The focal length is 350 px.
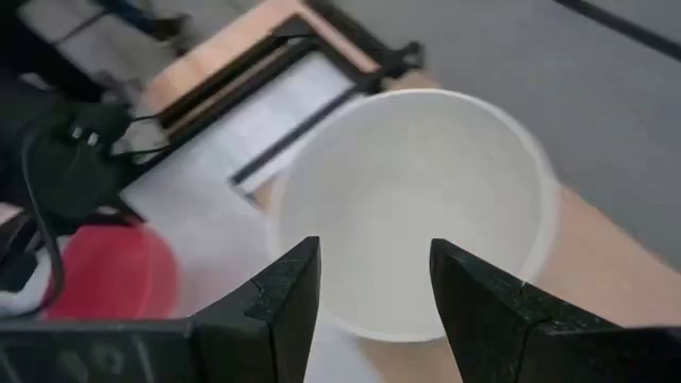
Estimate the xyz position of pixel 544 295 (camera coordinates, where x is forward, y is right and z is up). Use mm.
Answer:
(67, 40, -20)

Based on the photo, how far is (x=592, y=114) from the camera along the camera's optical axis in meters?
1.210

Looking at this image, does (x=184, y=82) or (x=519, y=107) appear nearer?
(x=184, y=82)

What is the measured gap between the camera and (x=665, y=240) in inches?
39.44

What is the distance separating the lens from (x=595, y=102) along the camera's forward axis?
1.225 m

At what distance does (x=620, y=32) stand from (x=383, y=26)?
37.43 inches

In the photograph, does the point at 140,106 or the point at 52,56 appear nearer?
the point at 140,106

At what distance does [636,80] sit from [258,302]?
1644mm

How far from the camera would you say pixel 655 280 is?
0.224 meters

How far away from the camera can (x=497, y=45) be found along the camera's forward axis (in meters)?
1.423

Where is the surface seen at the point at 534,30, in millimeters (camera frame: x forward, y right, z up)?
(1412, 802, 677)

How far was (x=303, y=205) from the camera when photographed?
0.222 metres

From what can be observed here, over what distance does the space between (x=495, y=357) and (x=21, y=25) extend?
96.0cm

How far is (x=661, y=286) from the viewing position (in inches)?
8.73

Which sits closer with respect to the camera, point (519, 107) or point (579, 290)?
point (579, 290)

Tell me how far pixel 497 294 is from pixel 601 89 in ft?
5.061

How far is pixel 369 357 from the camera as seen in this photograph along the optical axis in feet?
0.806
